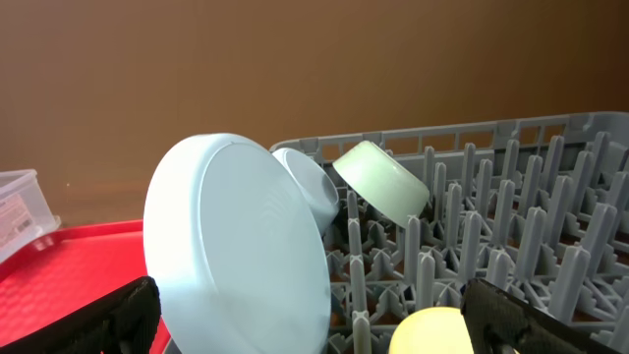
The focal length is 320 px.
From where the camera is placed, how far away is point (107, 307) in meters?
0.072

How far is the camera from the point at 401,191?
0.324 m

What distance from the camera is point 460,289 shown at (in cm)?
30.2

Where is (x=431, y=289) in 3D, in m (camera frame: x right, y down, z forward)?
(0.094, 0.089, 0.248)

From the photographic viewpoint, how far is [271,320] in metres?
0.183

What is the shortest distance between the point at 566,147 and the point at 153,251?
1.766 feet

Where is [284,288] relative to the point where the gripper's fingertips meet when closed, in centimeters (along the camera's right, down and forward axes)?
(-1.8, 3.9, 11.5)

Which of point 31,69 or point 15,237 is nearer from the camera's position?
point 15,237

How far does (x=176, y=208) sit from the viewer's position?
158 mm

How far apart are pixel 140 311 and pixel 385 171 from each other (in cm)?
27.1

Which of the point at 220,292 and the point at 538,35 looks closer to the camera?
the point at 220,292

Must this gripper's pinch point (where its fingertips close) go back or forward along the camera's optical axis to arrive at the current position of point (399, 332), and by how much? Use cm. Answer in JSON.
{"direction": "forward", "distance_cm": 6.8}

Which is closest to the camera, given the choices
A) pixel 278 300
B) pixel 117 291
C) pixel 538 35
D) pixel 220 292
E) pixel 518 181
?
pixel 117 291

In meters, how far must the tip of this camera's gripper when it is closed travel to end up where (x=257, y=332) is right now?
0.091

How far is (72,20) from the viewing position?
55.6 centimetres

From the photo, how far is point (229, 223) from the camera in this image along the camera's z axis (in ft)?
0.593

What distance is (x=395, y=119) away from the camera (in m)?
0.584

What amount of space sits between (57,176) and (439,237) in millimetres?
778

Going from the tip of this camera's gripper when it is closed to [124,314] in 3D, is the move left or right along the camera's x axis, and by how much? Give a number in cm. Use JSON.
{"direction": "left", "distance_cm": 4.6}

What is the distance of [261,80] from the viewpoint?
573mm

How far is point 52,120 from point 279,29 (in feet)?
1.637

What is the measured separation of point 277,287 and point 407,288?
0.167 meters

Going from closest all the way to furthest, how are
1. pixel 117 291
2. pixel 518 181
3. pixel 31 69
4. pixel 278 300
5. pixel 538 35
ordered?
pixel 117 291 < pixel 278 300 < pixel 518 181 < pixel 538 35 < pixel 31 69

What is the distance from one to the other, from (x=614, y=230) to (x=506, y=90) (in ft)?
0.958

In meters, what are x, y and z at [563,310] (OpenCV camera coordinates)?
(0.197, 0.105, 0.247)

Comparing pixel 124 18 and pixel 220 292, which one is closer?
pixel 220 292

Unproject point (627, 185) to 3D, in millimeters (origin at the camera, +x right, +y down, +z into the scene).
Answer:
(361, 11, 361)
